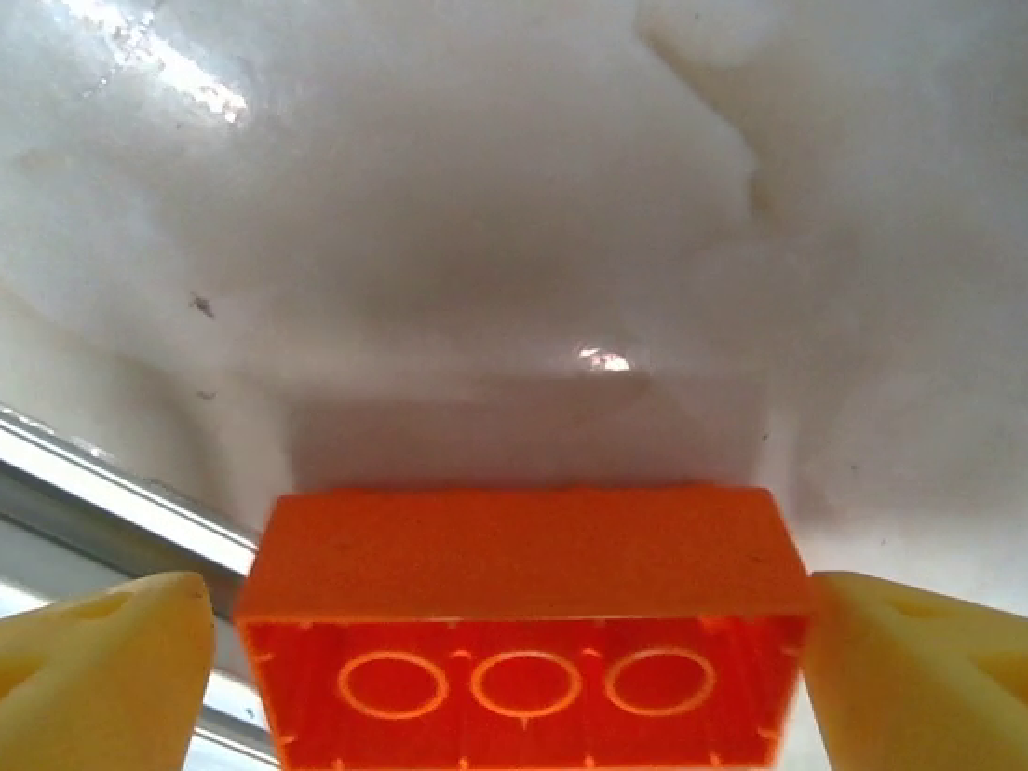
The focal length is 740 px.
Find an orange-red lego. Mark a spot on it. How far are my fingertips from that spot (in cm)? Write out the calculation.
Where the fingertips would meet: at (506, 608), depth ≈ 9.3 cm
Orange-red lego: at (572, 626), depth ≈ 8.3 cm
Ahead = object depth - fingertip depth = 8.3 - 9.3 = -1.0 cm
Right of the fingertips ≈ 0.7 cm
Down from the fingertips ≈ -0.2 cm
Total distance = √(ahead² + right² + down²) = √((-1.0)² + 0.7² + (-0.2)²) = 1.2 cm
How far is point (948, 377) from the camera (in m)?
0.090
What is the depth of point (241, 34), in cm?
7.1
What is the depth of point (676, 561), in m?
0.085
